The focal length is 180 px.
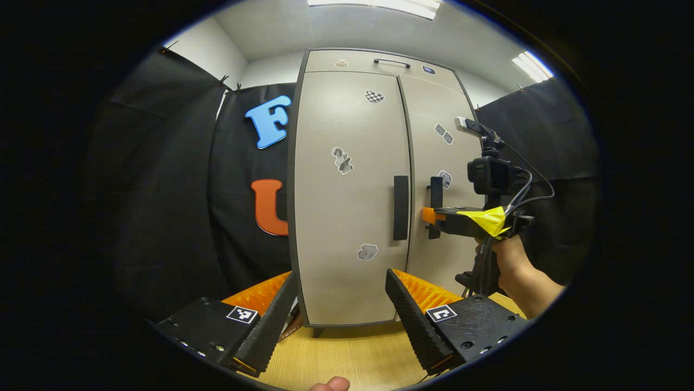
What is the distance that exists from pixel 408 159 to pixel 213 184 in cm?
81.8

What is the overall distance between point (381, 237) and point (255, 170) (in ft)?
2.212

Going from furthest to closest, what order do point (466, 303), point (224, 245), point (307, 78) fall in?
point (224, 245) > point (307, 78) > point (466, 303)

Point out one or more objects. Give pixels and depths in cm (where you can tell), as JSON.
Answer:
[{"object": "slim handle", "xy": [391, 63]}, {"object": "beige shoe cabinet", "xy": [347, 136], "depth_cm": 33.2}]

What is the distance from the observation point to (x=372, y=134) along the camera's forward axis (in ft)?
1.098

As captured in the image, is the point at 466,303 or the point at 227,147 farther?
the point at 227,147

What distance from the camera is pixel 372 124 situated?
1.096ft

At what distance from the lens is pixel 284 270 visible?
711mm

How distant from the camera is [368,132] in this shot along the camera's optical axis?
334 mm

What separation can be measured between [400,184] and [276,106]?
33.52 inches

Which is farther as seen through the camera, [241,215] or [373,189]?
[241,215]

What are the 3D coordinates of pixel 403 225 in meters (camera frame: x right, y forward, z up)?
(0.110, 0.317, -0.059)

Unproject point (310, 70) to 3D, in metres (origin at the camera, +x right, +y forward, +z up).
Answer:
(-0.091, 0.322, 0.368)

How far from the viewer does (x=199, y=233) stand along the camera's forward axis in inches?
21.01

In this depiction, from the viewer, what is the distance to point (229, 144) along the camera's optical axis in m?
0.687

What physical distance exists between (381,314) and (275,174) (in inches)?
29.36

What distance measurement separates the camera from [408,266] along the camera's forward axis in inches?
13.86

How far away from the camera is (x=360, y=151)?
334 millimetres
